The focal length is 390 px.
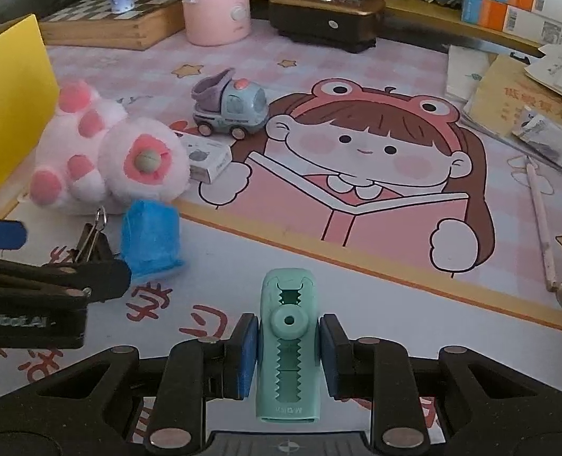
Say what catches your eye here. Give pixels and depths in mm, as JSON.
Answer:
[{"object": "mint green crocodile eraser", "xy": [287, 344], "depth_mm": 134}]

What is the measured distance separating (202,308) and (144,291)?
0.038 m

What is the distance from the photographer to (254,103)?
29.4cm

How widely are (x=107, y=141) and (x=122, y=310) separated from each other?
10.0 centimetres

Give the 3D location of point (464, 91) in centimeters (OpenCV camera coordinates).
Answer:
(18.7, -13.9, 35.6)

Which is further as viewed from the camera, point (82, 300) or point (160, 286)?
point (160, 286)

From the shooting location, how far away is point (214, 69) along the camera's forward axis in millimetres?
405

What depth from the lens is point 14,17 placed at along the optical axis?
0.601m

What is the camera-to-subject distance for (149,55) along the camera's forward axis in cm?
45.1

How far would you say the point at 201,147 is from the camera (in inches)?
11.14

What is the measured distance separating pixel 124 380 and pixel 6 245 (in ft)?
0.568

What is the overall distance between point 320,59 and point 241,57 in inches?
3.55

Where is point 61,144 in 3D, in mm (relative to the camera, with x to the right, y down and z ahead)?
(-134, -51, 211)

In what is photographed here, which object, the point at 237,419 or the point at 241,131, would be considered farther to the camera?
the point at 241,131

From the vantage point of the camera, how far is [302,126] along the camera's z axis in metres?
0.322

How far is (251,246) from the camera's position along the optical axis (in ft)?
0.781

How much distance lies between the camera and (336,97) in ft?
1.159

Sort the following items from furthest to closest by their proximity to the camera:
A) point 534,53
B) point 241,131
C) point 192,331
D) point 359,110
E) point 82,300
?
point 534,53, point 359,110, point 241,131, point 192,331, point 82,300
